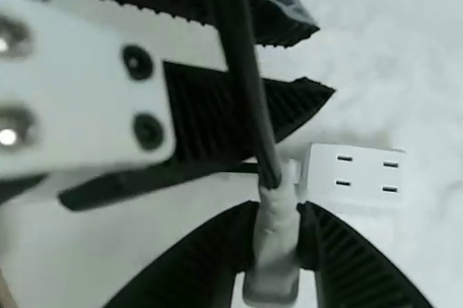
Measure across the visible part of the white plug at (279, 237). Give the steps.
Real size ~ 1.2 cm
Endpoints: (253, 235), (298, 239)
Size in pixels = sqrt((298 - 253)**2 + (239 - 235)**2) = 45 px
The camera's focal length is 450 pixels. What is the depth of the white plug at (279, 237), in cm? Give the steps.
Depth = focal length * real size / size in pixels = 450 * 1.2 / 45 = 12.0 cm
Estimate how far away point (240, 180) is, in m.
0.216
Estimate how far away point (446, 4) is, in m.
0.262
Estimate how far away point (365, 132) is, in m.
0.230
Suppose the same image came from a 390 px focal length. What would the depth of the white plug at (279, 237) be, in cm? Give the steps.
Depth = focal length * real size / size in pixels = 390 * 1.2 / 45 = 10.4 cm
